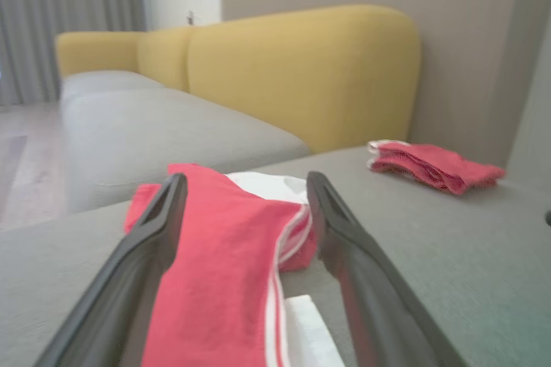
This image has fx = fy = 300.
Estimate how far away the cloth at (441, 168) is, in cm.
45.5
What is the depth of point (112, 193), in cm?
56.1
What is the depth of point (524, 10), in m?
0.688
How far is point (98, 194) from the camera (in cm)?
56.1
